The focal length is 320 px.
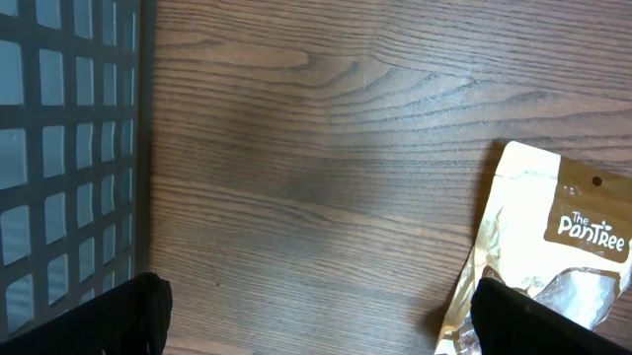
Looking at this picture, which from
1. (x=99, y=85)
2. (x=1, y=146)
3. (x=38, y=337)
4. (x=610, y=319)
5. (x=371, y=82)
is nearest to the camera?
(x=38, y=337)

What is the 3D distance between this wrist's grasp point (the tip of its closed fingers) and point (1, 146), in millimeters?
149

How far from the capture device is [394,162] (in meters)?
0.27

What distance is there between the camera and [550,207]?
0.23 m

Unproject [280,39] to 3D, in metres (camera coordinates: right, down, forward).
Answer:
(-0.029, -0.112, 0.257)

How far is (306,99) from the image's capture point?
0.870 ft

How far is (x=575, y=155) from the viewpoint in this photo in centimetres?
25.5

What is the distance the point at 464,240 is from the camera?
10.91 inches

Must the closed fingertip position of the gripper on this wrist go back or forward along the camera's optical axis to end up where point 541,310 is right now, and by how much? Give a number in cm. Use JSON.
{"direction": "back", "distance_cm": 2.4}

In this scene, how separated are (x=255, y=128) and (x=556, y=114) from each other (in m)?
0.24

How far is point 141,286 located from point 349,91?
215 mm

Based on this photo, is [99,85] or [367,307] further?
[367,307]

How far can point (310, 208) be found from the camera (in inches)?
11.18

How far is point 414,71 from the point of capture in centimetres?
25.3

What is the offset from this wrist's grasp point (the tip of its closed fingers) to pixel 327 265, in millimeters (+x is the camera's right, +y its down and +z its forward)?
(10, 46, 199)

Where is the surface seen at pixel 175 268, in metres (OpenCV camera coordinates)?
(-0.138, 0.087, 0.309)

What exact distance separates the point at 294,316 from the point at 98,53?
0.26 metres

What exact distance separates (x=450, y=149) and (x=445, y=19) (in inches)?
3.97

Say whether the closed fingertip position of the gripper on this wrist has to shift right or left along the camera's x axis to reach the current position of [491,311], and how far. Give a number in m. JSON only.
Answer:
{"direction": "right", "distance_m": 0.048}

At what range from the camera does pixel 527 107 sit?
251 mm

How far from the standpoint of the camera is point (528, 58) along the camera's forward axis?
244mm

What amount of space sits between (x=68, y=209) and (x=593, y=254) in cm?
35.5

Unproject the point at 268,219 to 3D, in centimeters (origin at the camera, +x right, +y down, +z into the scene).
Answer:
(-4.4, 3.7, 29.0)

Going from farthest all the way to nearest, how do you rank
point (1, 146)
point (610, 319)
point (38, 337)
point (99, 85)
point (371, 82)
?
point (610, 319) > point (371, 82) > point (99, 85) > point (1, 146) > point (38, 337)

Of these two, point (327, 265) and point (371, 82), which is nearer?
point (371, 82)

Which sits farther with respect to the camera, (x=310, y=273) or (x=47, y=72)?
(x=310, y=273)

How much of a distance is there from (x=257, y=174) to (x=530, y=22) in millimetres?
246
